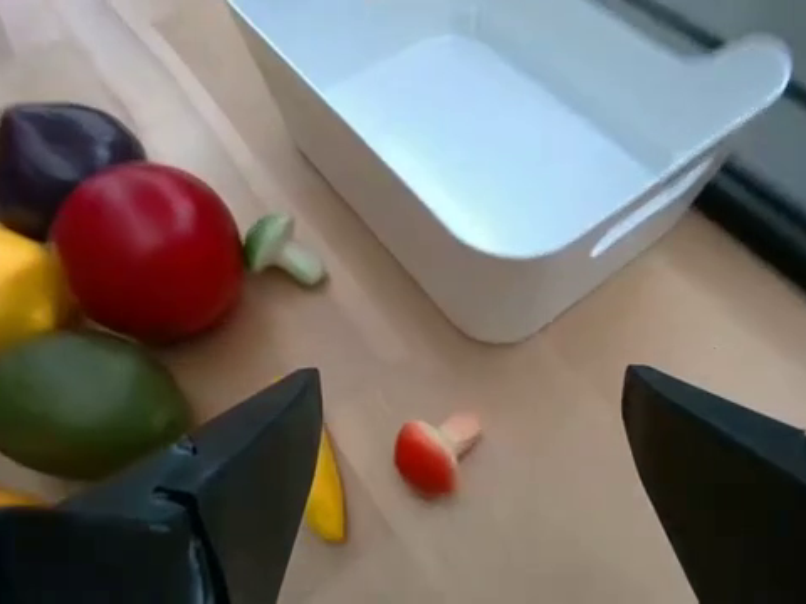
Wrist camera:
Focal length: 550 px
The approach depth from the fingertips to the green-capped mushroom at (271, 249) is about 0.129 m.
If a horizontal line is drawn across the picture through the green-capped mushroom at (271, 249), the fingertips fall below it.
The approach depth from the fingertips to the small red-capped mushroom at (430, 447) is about 0.066 m.
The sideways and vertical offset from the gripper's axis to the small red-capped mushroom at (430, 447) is 0.006 m left and 0.058 m down.
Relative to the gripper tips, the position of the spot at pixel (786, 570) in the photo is lower.
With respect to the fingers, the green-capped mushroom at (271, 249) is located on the left.
